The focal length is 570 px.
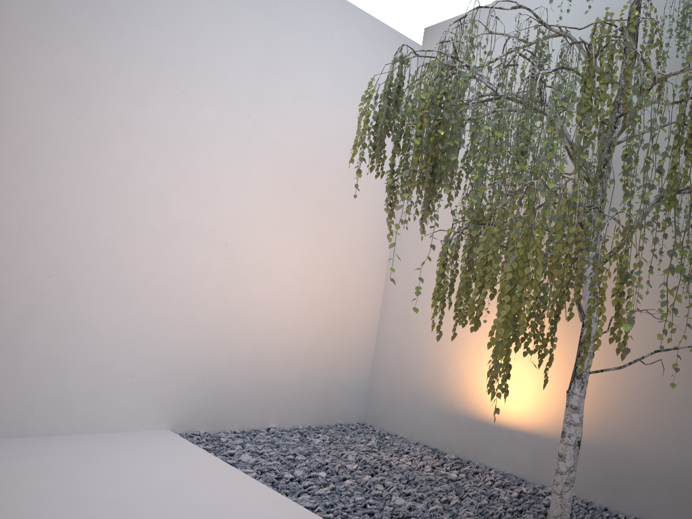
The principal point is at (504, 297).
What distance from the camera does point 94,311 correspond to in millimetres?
3242

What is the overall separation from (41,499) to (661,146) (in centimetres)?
335

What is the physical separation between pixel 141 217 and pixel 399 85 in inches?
82.0

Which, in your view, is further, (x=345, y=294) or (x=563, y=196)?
(x=345, y=294)

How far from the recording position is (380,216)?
4.69 meters

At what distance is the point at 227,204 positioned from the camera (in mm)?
3753

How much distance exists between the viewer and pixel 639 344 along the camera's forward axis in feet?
10.5

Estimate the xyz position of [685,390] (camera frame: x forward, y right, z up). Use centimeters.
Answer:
(300, 96, -49)

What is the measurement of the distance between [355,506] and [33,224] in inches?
90.4

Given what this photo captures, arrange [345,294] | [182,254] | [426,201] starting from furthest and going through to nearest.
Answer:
[345,294], [182,254], [426,201]

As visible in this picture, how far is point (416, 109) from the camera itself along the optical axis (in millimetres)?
2477

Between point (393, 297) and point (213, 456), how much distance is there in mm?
1885

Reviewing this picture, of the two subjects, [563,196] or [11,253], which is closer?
[563,196]

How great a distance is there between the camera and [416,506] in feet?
9.26

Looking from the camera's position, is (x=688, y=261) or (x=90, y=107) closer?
(x=688, y=261)

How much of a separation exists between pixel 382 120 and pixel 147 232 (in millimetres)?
2023

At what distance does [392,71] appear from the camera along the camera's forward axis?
7.93ft

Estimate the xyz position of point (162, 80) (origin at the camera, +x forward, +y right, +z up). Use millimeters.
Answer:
(3414, -2089, 1309)

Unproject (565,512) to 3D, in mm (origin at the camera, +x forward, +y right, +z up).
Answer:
(2713, 306, -1025)

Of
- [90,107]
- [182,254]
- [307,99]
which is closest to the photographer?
[90,107]

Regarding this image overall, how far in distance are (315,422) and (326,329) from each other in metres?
0.71

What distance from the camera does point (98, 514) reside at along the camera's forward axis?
218cm

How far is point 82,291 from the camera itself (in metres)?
3.19
